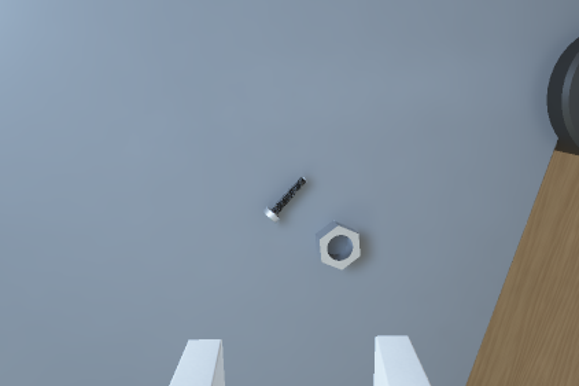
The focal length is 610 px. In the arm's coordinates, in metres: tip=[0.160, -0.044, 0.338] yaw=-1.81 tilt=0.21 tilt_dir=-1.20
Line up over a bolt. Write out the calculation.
Bolt: pixel (284, 201)
Where the gripper would land: (224, 177)
Error right in the picture ≈ 0.037 m
Error up in the picture ≈ -0.015 m
Picture right, in the arm's axes = (cos(yaw), sin(yaw)) = (cos(-1.81), sin(-1.81)) = (-0.237, -0.972)
Picture up, in the arm's axes = (-sin(yaw), cos(yaw)) = (0.972, -0.237)
Move = error right · picture right + error up · picture up = 0.037 · (-0.237, -0.972) + (-0.015) · (0.972, -0.237) = (-0.023, -0.032) m
Goal = tip + move = (0.160, -0.044) + (-0.023, -0.032) = (0.137, -0.076) m
Distance to move = √((-0.023)² + (-0.032)²) = 0.039 m
Lined up before the move (within 0.02 m)? 0.039 ≥ 0.02, so no
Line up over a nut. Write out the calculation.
Nut: pixel (346, 253)
Where the gripper would land: (224, 177)
Error right in the picture ≈ 0.077 m
Error up in the picture ≈ -0.052 m
Picture right, in the arm's axes = (cos(yaw), sin(yaw)) = (cos(-1.81), sin(-1.81)) = (-0.237, -0.972)
Picture up, in the arm's axes = (-sin(yaw), cos(yaw)) = (0.972, -0.237)
Move = error right · picture right + error up · picture up = 0.077 · (-0.237, -0.972) + (-0.052) · (0.972, -0.237) = (-0.069, -0.063) m
Goal = tip + move = (0.160, -0.044) + (-0.069, -0.063) = (0.091, -0.107) m
Distance to move = √((-0.069)² + (-0.063)²) = 0.093 m
Lined up before the move (within 0.02 m)? 0.093 ≥ 0.02, so no
